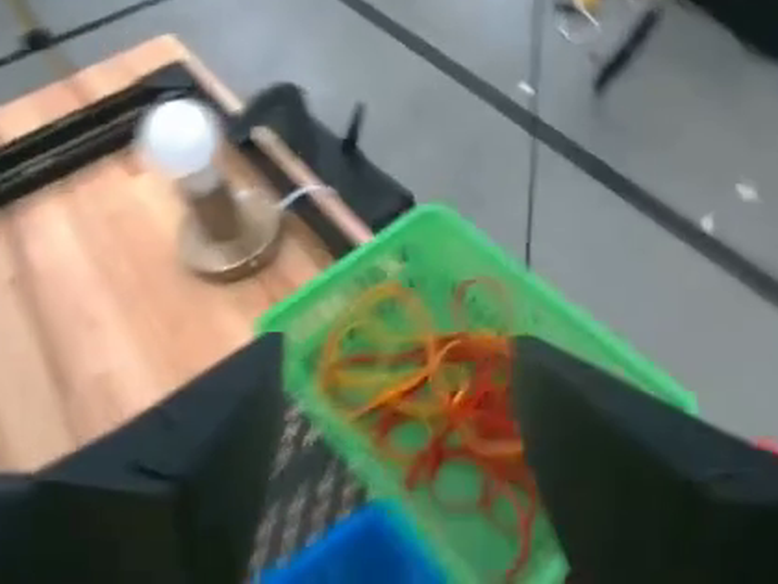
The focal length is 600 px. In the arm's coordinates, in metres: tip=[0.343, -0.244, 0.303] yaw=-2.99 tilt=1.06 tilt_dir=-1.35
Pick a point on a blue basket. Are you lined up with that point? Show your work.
Blue basket: at (367, 549)
Going straight down, the gripper lands at: (429, 543)
Offset right in the picture ≈ -0.021 m
Offset up in the picture ≈ 0.000 m
Picture right, in the arm's axes = (cos(yaw), sin(yaw)) = (cos(-2.99), sin(-2.99)) = (-0.989, -0.151)
Picture up, in the arm's axes = (-sin(yaw), cos(yaw)) = (0.151, -0.989)
Move = offset right * picture right + offset up * picture up = -0.021 * (-0.989, -0.151) + 0.000 * (0.151, -0.989) = (0.021, 0.003) m
Target = tip + move = (0.343, -0.244) + (0.021, 0.003) = (0.364, -0.241) m
Length of the move = sqrt(0.021^2 + 0.003^2) = 0.021 m
Lined up (within 0.02 m)? 0.021 >= 0.02, so no
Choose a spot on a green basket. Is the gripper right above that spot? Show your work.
Green basket: at (428, 251)
Going straight down, the gripper lands at: (429, 543)
Offset right in the picture ≈ 0.011 m
Offset up in the picture ≈ 0.143 m
Picture right, in the arm's axes = (cos(yaw), sin(yaw)) = (cos(-2.99), sin(-2.99)) = (-0.989, -0.151)
Picture up, in the arm's axes = (-sin(yaw), cos(yaw)) = (0.151, -0.989)
Move = offset right * picture right + offset up * picture up = 0.011 * (-0.989, -0.151) + 0.143 * (0.151, -0.989) = (0.011, -0.143) m
Target = tip + move = (0.343, -0.244) + (0.011, -0.143) = (0.354, -0.387) m
Length of the move = sqrt(0.011^2 + (-0.143)^2) = 0.143 m
Lined up (within 0.02 m)? 0.143 >= 0.02, so no
